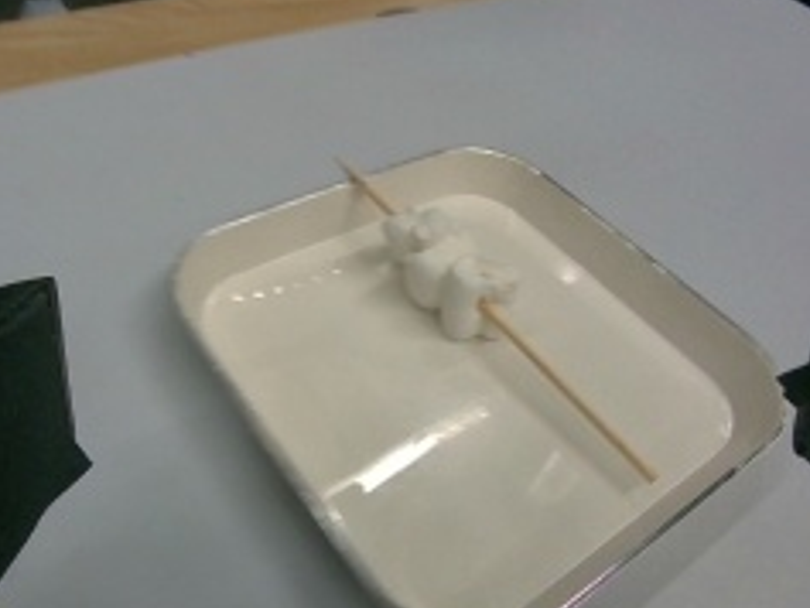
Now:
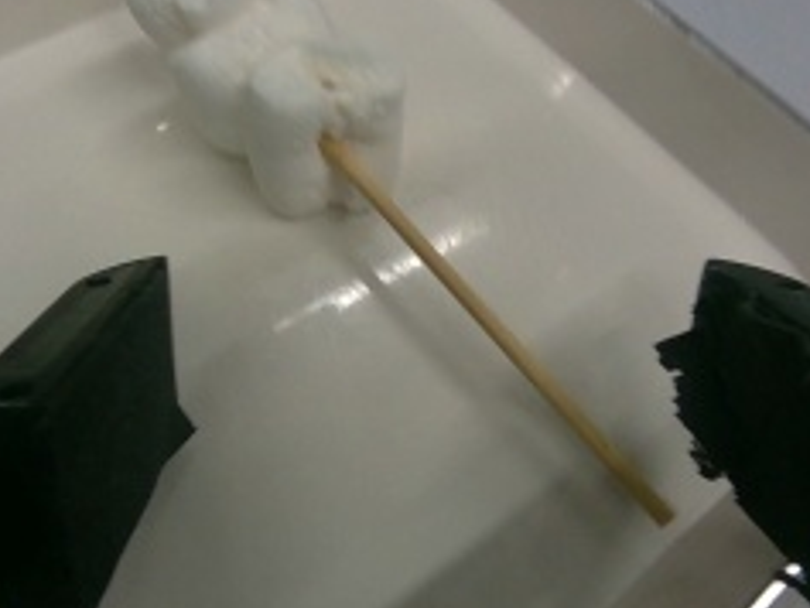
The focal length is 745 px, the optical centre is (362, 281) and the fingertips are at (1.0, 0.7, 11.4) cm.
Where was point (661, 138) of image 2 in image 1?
[641, 315]
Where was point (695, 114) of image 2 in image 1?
[658, 302]
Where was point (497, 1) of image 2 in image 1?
[550, 240]
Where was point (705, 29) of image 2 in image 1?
[662, 261]
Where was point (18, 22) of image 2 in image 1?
[306, 235]
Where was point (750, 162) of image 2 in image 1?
[687, 327]
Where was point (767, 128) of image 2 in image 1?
[694, 309]
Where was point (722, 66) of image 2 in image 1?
[671, 279]
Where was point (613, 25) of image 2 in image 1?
[613, 256]
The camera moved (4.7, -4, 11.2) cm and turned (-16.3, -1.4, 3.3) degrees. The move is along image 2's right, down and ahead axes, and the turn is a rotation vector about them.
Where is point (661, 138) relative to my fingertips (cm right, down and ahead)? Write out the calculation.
Match in image 1: (641, 315)
Lens distortion: small
With the camera's turn undone = (641, 315) rotated by (16.3, 1.4, -3.3) degrees = (667, 81)
Disparity in y = 81 - 138 = -57 px
Pixels from centre = 81 - 281 = -200 px
Depth = (focal length * move down - pixels from centre * move ahead) / disparity = (745 * (-4) - (-200) * 11.2) / (-57) = (-2980 - (-2240)) / (-57) = -740 / (-57) = 13.0 cm
Right of the camera = (x - centre x) * depth / focal length = (661 - 362) * 13.0 / 745 = 5.2 cm
Down from the camera = (y - centre y) * depth / focal length = (138 - 281) * 13.0 / 745 = -2.5 cm
From the fingertips = (right, down, depth) - fingertips = (5.2, -2.5, 13.0) - (1.0, 0.7, 11.4) = (4.2, -3.2, 1.6) cm
Is that point where the fingertips would close? no
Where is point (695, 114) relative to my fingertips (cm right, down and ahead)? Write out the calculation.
Match in image 1: (658, 302)
Lens distortion: too large to triangulate
Depth ~ 13.0 cm
Right of the camera = (x - centre x) * depth / focal length = (695 - 362) * 13.0 / 745 = 5.8 cm
Down from the camera = (y - centre y) * depth / focal length = (114 - 281) * 13.0 / 745 = -2.9 cm
From the fingertips = (right, down, depth) - fingertips = (5.8, -2.9, 13.0) - (1.0, 0.7, 11.4) = (4.8, -3.6, 1.6) cm
Is that point where the fingertips would close? no
